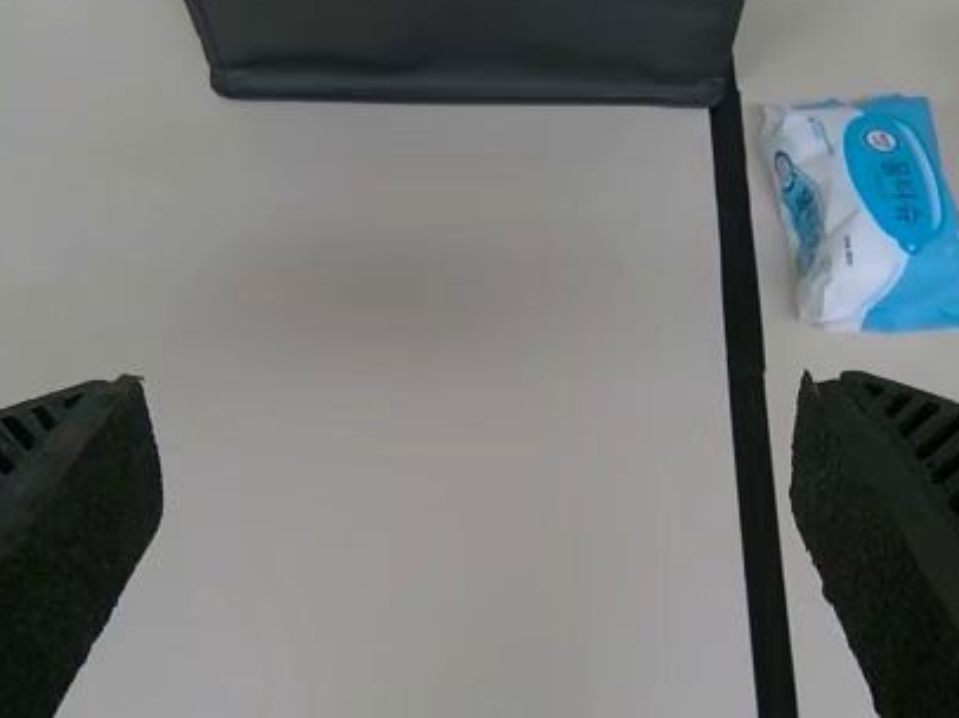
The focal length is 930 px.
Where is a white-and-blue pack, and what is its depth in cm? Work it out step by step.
Pixel: (875, 225)
Opposite edges: (852, 103), (901, 330)
Apparent span = √((901 − 852)² + (330 − 103)²) = 232 px
Physical span ≈ 12.0 cm
Depth = focal length × physical span / apparent span = 930 × 12.0 / 232 = 48.1 cm
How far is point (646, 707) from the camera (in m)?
0.40
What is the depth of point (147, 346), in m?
0.47
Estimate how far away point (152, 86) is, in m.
0.54
